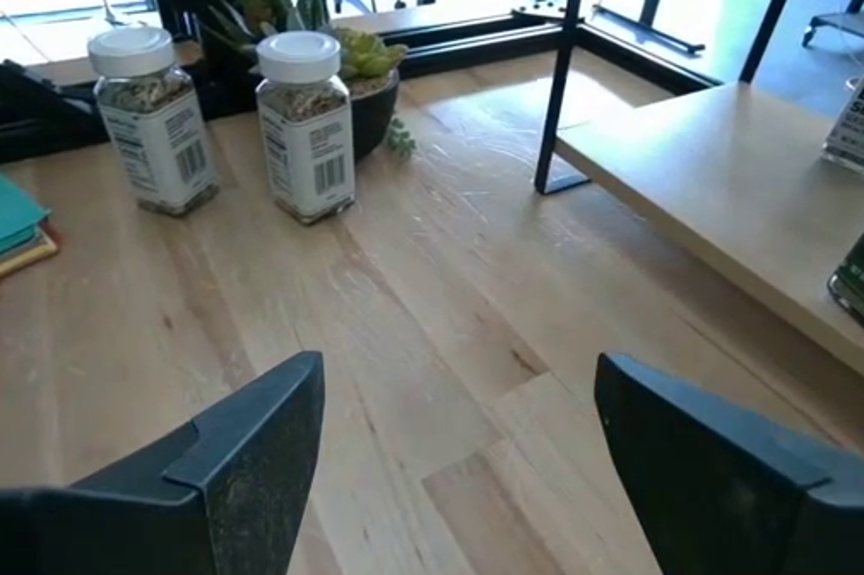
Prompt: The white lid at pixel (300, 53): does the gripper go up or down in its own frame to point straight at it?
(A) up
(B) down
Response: A

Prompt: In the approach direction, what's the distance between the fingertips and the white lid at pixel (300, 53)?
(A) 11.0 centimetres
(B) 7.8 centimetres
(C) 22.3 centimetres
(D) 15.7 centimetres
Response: C

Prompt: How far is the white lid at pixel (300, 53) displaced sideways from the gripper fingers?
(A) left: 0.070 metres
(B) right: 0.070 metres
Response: A

